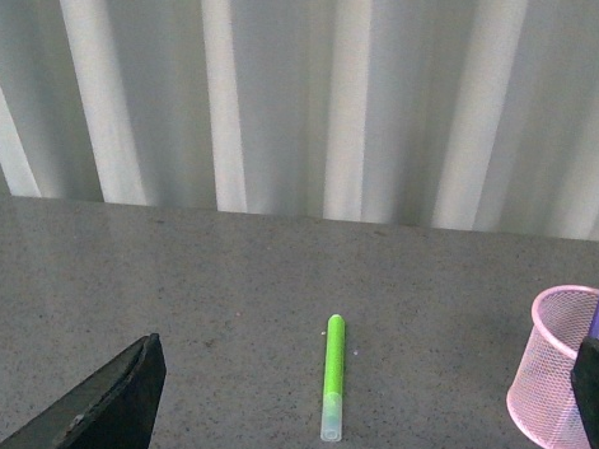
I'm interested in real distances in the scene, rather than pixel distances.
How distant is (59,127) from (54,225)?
0.141 metres

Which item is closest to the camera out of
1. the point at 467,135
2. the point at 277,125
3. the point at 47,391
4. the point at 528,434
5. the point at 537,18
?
the point at 528,434

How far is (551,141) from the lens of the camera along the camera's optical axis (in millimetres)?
623

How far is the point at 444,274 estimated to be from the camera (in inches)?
22.45

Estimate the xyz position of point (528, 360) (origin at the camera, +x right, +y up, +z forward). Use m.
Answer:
(0.172, -0.102, 0.369)

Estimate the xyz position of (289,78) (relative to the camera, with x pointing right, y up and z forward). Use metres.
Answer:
(-0.012, 0.174, 0.615)

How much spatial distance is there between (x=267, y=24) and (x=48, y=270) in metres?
0.363

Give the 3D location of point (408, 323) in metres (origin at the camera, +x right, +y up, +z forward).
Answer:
(0.108, -0.098, 0.494)

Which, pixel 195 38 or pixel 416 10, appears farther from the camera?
pixel 195 38

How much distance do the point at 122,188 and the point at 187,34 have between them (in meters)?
0.222

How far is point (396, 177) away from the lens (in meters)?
0.655

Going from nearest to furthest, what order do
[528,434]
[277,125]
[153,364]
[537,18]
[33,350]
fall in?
[153,364] → [528,434] → [33,350] → [537,18] → [277,125]

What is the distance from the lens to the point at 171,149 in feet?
2.259

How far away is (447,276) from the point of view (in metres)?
0.568

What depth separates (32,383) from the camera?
41.8 cm

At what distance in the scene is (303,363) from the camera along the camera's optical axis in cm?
44.4

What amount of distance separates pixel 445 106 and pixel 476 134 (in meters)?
0.051

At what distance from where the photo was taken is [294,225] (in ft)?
2.174

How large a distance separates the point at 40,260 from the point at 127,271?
0.351 ft

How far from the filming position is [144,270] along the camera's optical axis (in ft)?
1.850

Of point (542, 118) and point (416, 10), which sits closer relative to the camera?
point (416, 10)

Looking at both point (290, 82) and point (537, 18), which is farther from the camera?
point (290, 82)

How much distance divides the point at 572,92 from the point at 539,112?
4.2 centimetres
